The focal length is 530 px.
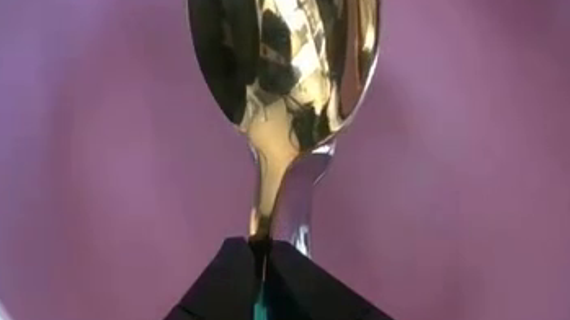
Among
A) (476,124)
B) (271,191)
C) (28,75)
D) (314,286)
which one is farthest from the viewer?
(476,124)

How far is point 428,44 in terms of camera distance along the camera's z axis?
0.161 meters

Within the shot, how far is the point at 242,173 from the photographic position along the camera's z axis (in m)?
0.185

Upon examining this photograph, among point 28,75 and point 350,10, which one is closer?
point 350,10

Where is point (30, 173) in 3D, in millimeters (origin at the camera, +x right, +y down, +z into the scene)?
(-74, 4, 146)

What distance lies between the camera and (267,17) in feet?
0.318

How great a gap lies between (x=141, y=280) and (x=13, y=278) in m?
0.042

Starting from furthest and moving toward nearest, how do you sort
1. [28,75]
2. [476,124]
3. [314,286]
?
[476,124], [28,75], [314,286]

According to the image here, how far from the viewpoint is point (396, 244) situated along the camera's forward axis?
6.87 inches

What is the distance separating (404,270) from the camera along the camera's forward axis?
0.174 meters

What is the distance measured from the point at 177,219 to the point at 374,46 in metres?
0.104

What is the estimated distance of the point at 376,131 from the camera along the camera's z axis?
17.1 cm

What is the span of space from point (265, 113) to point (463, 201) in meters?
0.089

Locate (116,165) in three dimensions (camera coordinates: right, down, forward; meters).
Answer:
(-0.056, 0.002, 0.170)

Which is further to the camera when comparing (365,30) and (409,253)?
(409,253)

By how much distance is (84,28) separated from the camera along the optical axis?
0.146m

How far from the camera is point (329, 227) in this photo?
6.97 inches

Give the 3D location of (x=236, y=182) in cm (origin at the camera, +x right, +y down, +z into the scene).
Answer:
(-1.8, 0.8, 18.5)

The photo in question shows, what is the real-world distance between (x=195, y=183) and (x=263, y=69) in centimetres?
9.1

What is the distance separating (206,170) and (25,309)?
0.074 m

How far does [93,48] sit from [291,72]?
8.0 cm

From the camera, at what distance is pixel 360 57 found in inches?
4.00

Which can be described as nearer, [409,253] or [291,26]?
[291,26]
